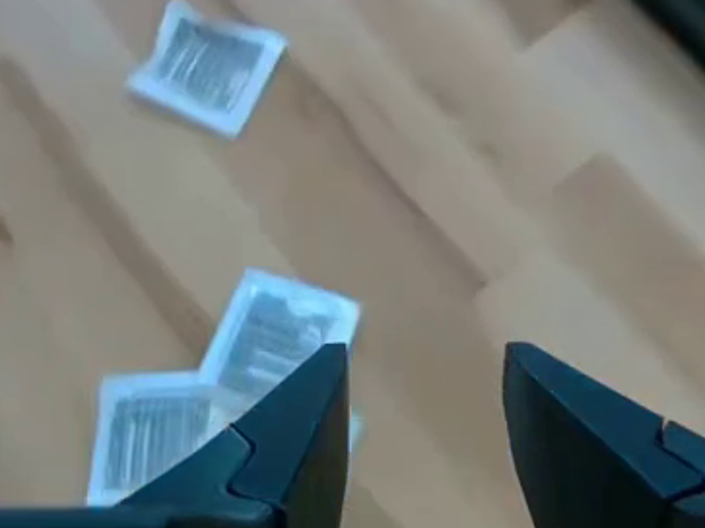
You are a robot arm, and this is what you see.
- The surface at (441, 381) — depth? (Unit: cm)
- About 25 cm.
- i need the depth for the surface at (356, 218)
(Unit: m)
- About 0.26 m.
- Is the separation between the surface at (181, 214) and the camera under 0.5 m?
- Yes.
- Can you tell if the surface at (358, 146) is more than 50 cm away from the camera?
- No.
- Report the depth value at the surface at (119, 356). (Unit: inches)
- About 10 in.
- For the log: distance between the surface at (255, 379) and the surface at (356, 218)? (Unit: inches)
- About 3 in.
